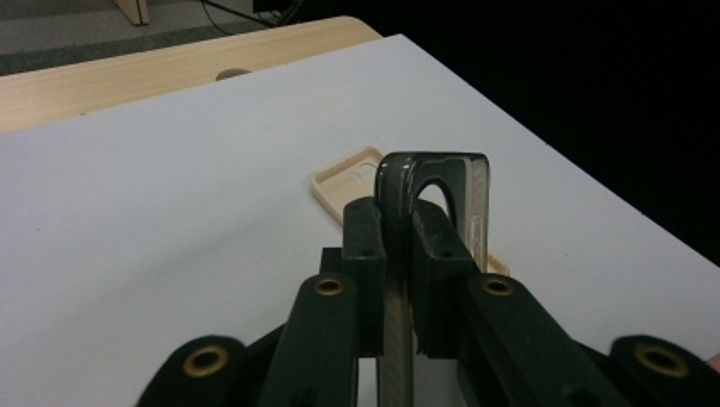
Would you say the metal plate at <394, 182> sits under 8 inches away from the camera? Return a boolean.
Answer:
True
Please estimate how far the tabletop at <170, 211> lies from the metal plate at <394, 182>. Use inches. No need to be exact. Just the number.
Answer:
8
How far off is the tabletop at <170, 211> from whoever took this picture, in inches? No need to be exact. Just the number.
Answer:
10
